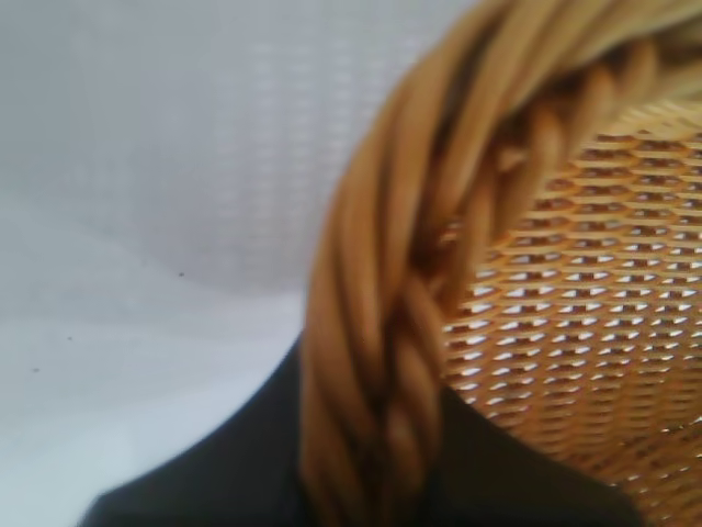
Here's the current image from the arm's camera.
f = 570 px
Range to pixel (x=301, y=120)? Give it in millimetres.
191 mm
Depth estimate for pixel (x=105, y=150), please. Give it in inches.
6.8 in
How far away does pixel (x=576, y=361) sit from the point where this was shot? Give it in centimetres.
20.1 cm
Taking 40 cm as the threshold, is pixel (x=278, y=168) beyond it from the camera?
no
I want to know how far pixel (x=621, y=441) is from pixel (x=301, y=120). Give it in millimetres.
173 mm
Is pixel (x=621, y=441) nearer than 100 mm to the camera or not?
no
